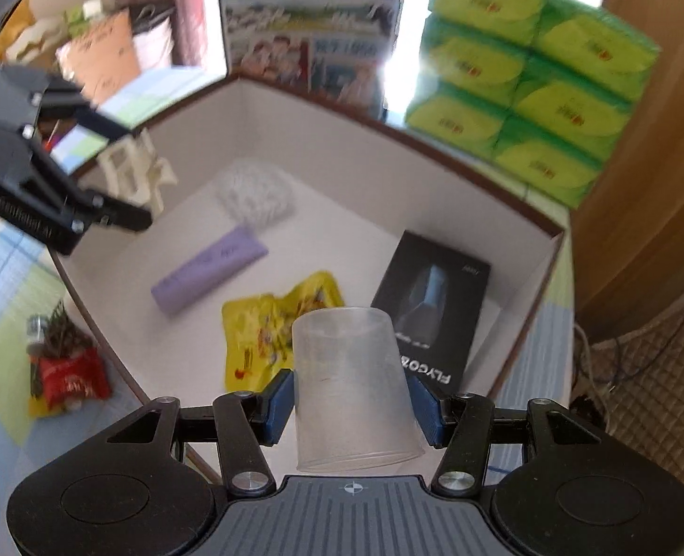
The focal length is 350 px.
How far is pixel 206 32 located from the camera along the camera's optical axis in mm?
1215

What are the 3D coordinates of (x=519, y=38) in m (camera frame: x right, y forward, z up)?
(0.191, 0.284, 0.267)

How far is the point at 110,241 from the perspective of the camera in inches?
11.89

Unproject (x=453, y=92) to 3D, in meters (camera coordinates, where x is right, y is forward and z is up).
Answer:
(0.137, 0.381, 0.234)

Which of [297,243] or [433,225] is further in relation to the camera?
[297,243]

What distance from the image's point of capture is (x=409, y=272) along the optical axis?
26.8cm

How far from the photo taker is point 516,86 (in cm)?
32.8

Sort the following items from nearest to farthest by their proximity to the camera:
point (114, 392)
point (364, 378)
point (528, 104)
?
point (364, 378), point (114, 392), point (528, 104)

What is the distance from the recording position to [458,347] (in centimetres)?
23.6

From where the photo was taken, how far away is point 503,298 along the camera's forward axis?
0.950 feet

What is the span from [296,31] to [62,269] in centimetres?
37.0

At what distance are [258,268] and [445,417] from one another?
0.847 feet

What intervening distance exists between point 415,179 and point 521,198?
0.088 m

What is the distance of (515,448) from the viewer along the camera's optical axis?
23.7 cm

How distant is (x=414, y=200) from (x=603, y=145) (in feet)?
0.830

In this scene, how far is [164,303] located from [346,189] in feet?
0.660

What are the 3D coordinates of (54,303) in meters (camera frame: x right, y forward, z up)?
(-0.317, 0.291, -0.024)

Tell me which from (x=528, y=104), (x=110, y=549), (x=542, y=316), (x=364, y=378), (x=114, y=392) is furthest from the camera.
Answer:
(x=528, y=104)

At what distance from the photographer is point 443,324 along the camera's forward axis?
24.5 cm

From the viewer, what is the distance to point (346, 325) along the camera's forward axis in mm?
132

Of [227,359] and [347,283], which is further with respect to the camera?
[347,283]

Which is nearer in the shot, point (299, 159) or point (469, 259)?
point (469, 259)

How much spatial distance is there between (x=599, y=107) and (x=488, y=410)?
0.386 meters
